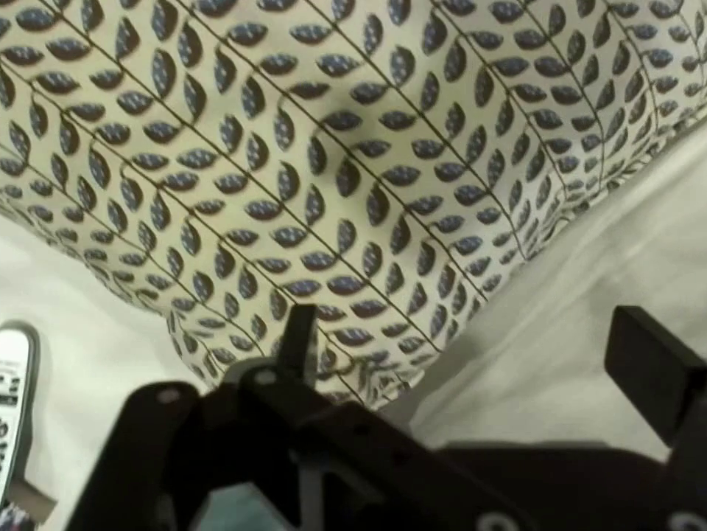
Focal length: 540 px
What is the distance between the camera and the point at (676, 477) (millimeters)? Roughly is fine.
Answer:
77
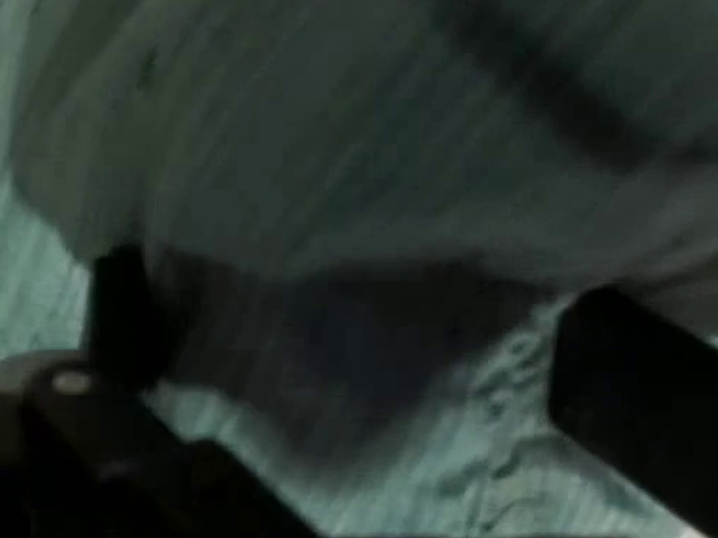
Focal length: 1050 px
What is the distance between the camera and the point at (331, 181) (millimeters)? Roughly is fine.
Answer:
135
